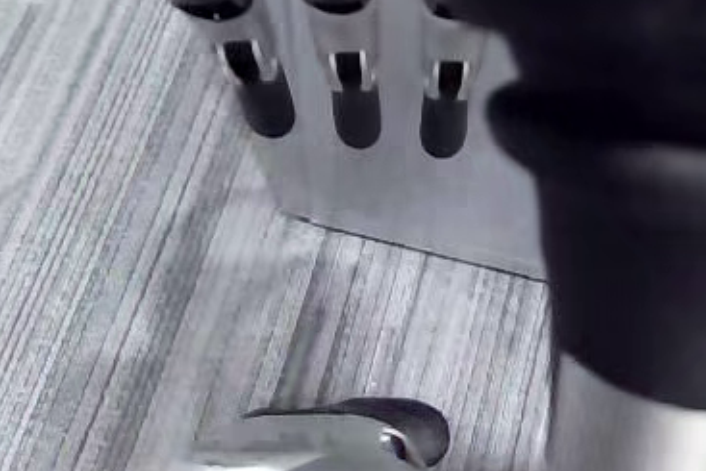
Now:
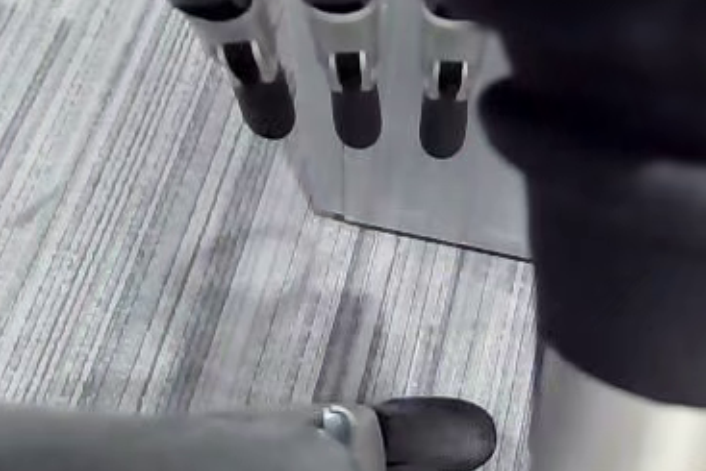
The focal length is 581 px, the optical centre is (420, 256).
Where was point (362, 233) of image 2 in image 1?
[328, 235]
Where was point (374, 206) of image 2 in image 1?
[340, 209]
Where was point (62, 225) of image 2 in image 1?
[26, 217]
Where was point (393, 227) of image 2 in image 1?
[359, 231]
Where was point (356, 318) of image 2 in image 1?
[319, 318]
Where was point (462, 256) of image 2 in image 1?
[426, 261]
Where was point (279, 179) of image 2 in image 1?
[247, 178]
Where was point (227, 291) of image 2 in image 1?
[192, 288]
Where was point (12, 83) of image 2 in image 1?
out of view
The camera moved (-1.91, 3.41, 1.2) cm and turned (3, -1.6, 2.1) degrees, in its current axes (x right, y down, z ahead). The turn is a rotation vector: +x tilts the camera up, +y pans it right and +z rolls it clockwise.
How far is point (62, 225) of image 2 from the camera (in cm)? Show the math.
Same point in image 1: (26, 217)
Lens distortion: small
Without the rotation = (26, 217) rotated by (-3, 1.6, -2.1) degrees = (49, 262)
Disparity in y = 262 - 225 = 37 px
Pixels from centre = 262 - 256 = 6 px
Depth = (focal length * move down - pixels from centre * move ahead) / disparity = (581 * 3.41 - 6 * 1.2) / 37 = (1981.21 - 7.2) / 37 = 1974.01 / 37 = 53.4 cm
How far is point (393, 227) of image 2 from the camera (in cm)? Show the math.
Same point in image 1: (359, 231)
Lens distortion: small
Without the rotation = (359, 231) rotated by (-3, 1.6, -2.1) degrees = (375, 263)
Disparity in y = 263 - 227 = 36 px
Pixels from centre = 263 - 256 = 7 px
Depth = (focal length * move down - pixels from centre * move ahead) / disparity = (581 * 3.41 - 7 * 1.2) / 36 = (1981.21 - 8.4) / 36 = 1972.81 / 36 = 54.8 cm
